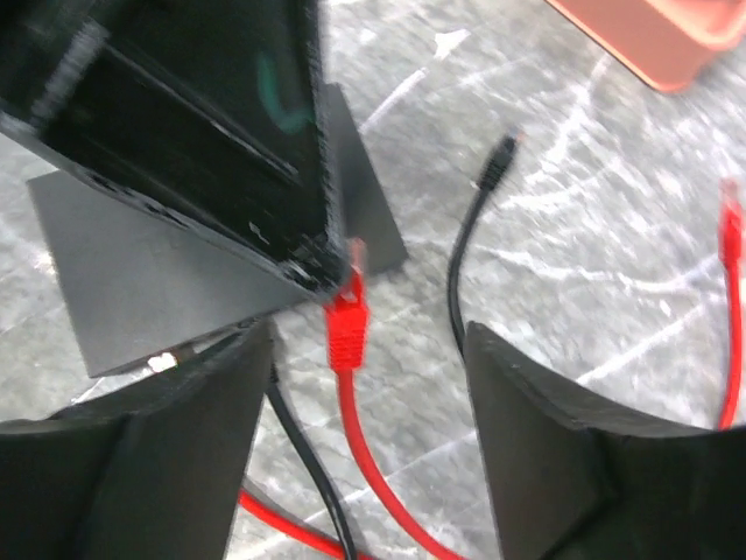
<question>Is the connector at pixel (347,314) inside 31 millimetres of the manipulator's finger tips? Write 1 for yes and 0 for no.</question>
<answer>1</answer>
